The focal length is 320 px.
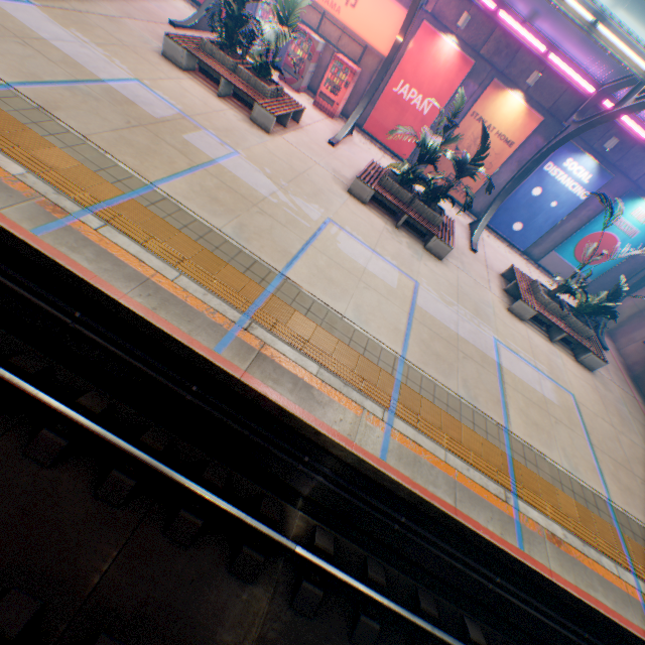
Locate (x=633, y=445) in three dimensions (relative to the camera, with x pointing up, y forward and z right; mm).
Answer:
(-3708, 9688, 9339)

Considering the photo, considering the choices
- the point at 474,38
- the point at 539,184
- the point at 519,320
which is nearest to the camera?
the point at 519,320

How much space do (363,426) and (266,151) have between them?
829 cm

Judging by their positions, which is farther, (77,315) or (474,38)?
(474,38)

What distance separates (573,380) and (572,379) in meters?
0.04

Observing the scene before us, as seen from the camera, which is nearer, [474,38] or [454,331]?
[454,331]

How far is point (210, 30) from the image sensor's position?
44.4ft

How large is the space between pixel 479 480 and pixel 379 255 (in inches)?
231

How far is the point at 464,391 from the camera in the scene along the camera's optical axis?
7.12m

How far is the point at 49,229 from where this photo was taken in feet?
15.2

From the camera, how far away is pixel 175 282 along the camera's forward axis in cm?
512

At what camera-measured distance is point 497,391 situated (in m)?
7.79

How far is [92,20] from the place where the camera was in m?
9.08

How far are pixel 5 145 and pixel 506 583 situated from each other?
10937 millimetres

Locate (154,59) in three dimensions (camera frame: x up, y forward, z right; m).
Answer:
(7.75, 9.52, -4.96)

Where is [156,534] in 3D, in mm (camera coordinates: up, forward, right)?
(-2734, 4156, -2137)

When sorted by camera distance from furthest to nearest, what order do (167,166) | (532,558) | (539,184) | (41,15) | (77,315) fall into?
1. (539,184)
2. (41,15)
3. (167,166)
4. (532,558)
5. (77,315)

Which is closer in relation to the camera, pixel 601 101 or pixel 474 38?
pixel 601 101

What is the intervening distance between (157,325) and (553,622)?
8.40 meters

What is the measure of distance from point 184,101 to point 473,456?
1123 centimetres

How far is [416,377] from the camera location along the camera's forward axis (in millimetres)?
6656

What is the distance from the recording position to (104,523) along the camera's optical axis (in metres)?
3.98

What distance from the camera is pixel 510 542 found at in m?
5.29
